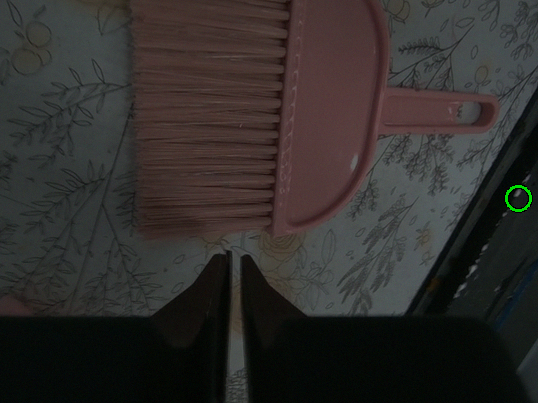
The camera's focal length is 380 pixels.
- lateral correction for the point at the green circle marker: Right by 19 cm
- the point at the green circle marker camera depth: 25 cm
